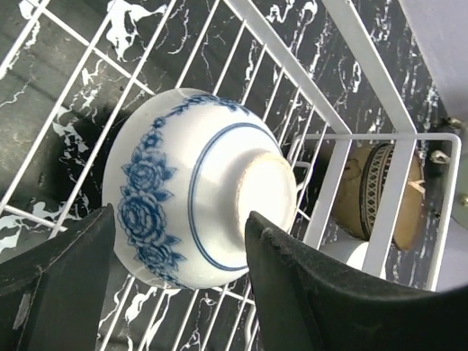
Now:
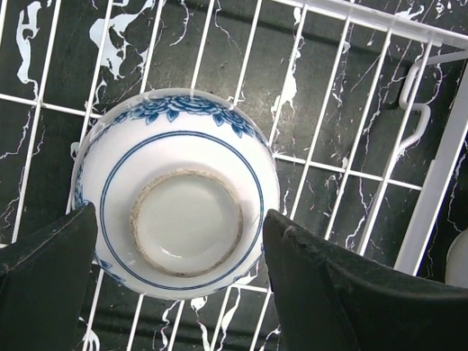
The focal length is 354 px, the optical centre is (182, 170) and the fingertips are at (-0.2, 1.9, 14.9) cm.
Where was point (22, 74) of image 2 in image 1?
[25, 7]
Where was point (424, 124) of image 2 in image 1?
[309, 177]
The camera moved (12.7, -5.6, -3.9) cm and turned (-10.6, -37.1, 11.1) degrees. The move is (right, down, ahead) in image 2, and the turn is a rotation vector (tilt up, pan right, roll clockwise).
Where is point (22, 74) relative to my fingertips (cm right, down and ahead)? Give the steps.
Same point in image 1: (25, 7)
Lens distortion: small
Corrected for the turn = (25, 7) rotated by (10.6, 37.1, -11.1) degrees = (226, -49)
Parallax in x = 226 - 22 = 204 px
Pixels from centre = 226 - 182 = 44 px
Depth = (focal length * move right - pixels from centre * move ahead) / parallax = (354 * 12.7 - 44 * (-3.9)) / 204 = (4495.8 - (-171.6)) / 204 = 4667.4 / 204 = 22.9 cm
Right of the camera ≈ -10.5 cm
Down from the camera ≈ -6.3 cm
Offset = (right, down, depth) - fingertips = (-10.5, -6.3, 22.9) - (-0.2, 1.9, 14.9) = (-10.3, -8.2, 8.0) cm
Would the fingertips close on that exact spot? no
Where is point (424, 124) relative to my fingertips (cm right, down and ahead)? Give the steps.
Same point in image 1: (309, 177)
Lens distortion: small
Corrected for the turn = (309, 177) rotated by (10.6, 37.1, -11.1) degrees = (723, 10)
Parallax in x = 723 - 424 = 299 px
Pixels from centre = 723 - 182 = 541 px
Depth = (focal length * move right - pixels from centre * move ahead) / parallax = (354 * 12.7 - 541 * (-3.9)) / 299 = (4495.8 - (-2109.9)) / 299 = 6605.7 / 299 = 22.1 cm
Right of the camera ≈ 15.3 cm
Down from the camera ≈ -2.9 cm
Offset = (right, down, depth) - fingertips = (15.3, -2.9, 22.1) - (-0.2, 1.9, 14.9) = (15.5, -4.8, 7.2) cm
Would the fingertips close on that exact spot? no
